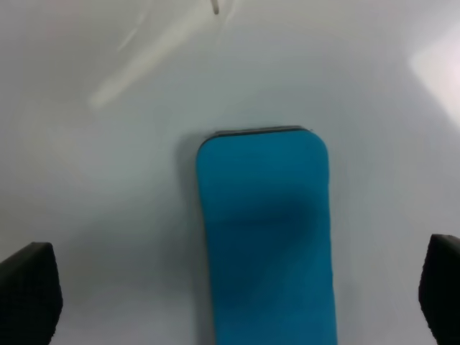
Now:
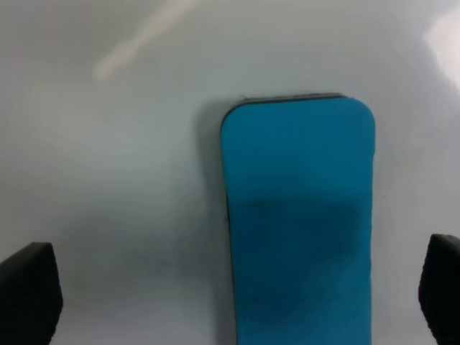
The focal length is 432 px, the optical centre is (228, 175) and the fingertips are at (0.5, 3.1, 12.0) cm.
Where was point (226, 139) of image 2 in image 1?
[201, 166]
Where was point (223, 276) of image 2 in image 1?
[202, 285]
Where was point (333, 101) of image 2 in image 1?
[293, 133]
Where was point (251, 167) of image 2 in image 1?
[224, 190]
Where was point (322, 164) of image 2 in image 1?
[284, 187]
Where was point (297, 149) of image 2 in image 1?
[263, 174]
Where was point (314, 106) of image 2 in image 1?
[276, 138]
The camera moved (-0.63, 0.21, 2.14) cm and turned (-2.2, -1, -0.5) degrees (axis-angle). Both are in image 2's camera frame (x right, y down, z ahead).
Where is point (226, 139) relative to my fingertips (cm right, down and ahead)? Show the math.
In image 1: (201, 166)
Lens distortion: small
With the camera's turn undone = (201, 166) rotated by (2.2, 1, 0.5) degrees = (209, 149)
Parallax in x = 209 - 226 = -17 px
Pixels from centre = 209 - 228 = -19 px
Depth = (focal length * move right - pixels from centre * move ahead) / parallax = (432 * (-0.63) - (-19) * 2.14) / (-17) = (-272.16 - (-40.66)) / (-17) = -231.5 / (-17) = 13.6 cm
Right of the camera = (x - centre x) * depth / focal length = (226 - 228) * 13.6 / 432 = -0.1 cm
Down from the camera = (y - centre y) * depth / focal length = (139 - 175) * 13.6 / 432 = -1.1 cm
From the fingertips = (right, down, depth) - fingertips = (-0.1, -1.1, 13.6) - (0.5, 3.1, 12.0) = (-0.6, -4.2, 1.6) cm
Between the fingers? no
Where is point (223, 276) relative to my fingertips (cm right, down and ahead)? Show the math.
In image 1: (202, 285)
Lens distortion: small
With the camera's turn undone = (202, 285) rotated by (2.2, 1, 0.5) degrees = (209, 267)
Parallax in x = 209 - 223 = -14 px
Pixels from centre = 209 - 228 = -19 px
Depth = (focal length * move right - pixels from centre * move ahead) / parallax = (432 * (-0.63) - (-19) * 2.14) / (-14) = (-272.16 - (-40.66)) / (-14) = -231.5 / (-14) = 16.5 cm
Right of the camera = (x - centre x) * depth / focal length = (223 - 228) * 16.5 / 432 = -0.2 cm
Down from the camera = (y - centre y) * depth / focal length = (276 - 175) * 16.5 / 432 = 3.9 cm
From the fingertips = (right, down, depth) - fingertips = (-0.2, 3.9, 16.5) - (0.5, 3.1, 12.0) = (-0.7, 0.8, 4.5) cm
Between the fingers? no
